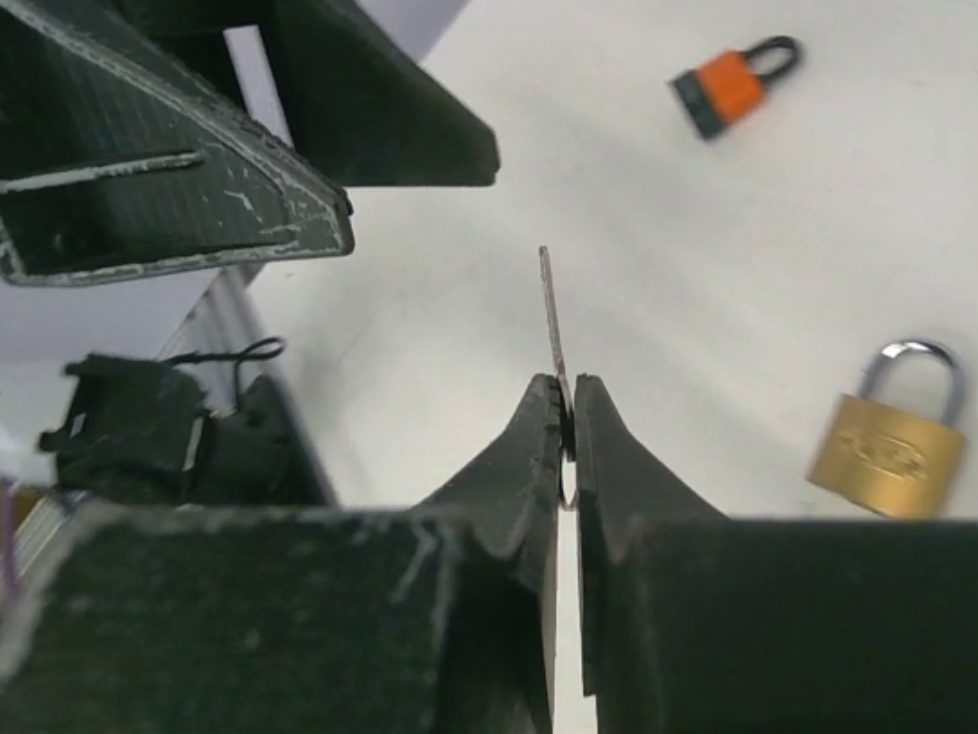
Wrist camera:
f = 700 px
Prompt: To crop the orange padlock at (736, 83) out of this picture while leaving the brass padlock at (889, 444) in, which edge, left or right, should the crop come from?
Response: left

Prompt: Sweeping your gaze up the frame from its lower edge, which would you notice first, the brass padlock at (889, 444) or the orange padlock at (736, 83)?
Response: the brass padlock

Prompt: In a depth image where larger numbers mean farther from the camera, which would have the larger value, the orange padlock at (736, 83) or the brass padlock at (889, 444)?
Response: the orange padlock

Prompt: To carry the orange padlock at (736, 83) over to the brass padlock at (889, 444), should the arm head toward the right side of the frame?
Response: yes

